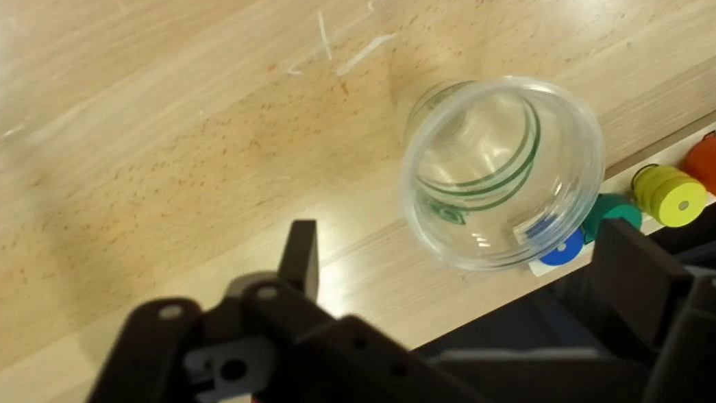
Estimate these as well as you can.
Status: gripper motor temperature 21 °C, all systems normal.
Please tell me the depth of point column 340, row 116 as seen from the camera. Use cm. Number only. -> 32.4
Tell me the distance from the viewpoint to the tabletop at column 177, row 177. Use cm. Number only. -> 32.8
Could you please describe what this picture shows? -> A clear plastic cup with green markings sits on a light wooden surface near a row of colorful round pieces, with dark gripper parts visible at the bottom of the view.
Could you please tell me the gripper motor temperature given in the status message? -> The gripper motor temperature is 21 °C.
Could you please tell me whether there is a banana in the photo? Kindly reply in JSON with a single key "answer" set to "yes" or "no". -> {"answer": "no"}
